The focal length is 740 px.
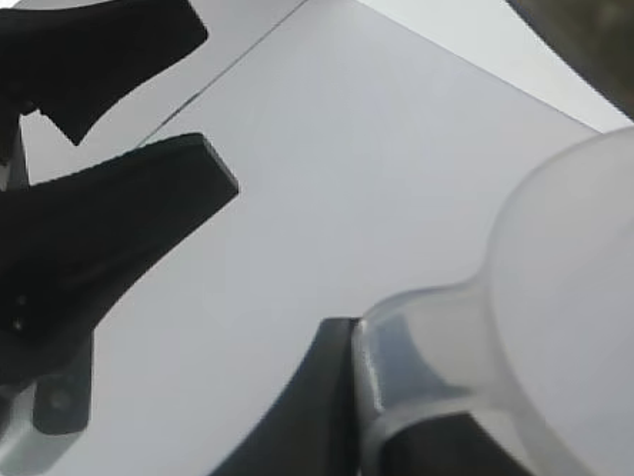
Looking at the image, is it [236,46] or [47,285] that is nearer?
[47,285]

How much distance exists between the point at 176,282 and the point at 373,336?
0.46m

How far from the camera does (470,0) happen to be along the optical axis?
451 mm

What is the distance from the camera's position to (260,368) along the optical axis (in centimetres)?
48.5

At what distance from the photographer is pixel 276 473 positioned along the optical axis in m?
0.08

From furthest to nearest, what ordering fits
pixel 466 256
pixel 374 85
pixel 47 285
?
pixel 374 85 → pixel 466 256 → pixel 47 285

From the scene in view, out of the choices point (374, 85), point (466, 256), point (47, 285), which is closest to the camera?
point (47, 285)

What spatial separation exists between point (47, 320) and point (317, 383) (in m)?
0.12

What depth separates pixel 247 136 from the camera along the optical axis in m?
0.61

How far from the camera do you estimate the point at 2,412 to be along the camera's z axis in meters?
0.26

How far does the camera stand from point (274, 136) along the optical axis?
1.948ft

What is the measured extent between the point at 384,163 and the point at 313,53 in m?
0.15

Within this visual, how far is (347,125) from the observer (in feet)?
1.86

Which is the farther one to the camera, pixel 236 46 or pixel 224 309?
pixel 236 46

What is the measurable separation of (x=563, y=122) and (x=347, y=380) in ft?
1.40

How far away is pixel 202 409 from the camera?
19.21 inches

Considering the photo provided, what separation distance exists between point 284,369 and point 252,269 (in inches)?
3.46

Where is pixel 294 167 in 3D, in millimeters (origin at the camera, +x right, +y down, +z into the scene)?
(-17, -54, 568)

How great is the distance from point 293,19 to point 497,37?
24.6cm

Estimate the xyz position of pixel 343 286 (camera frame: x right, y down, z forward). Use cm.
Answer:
(1.8, 3.2, 49.1)

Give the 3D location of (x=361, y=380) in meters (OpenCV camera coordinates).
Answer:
(0.006, 0.020, 0.104)

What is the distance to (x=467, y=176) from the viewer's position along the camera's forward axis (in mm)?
493

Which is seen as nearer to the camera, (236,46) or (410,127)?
(410,127)
